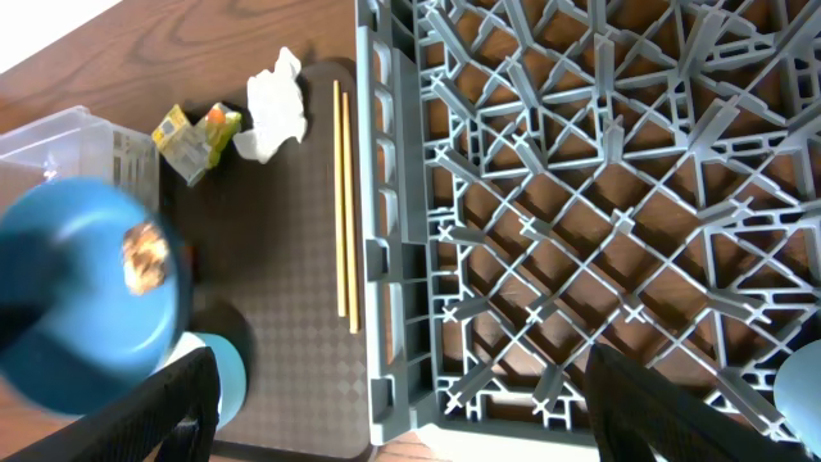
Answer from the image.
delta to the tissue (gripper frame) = 14.1 cm left; 1.9 cm up; 38.3 cm forward.
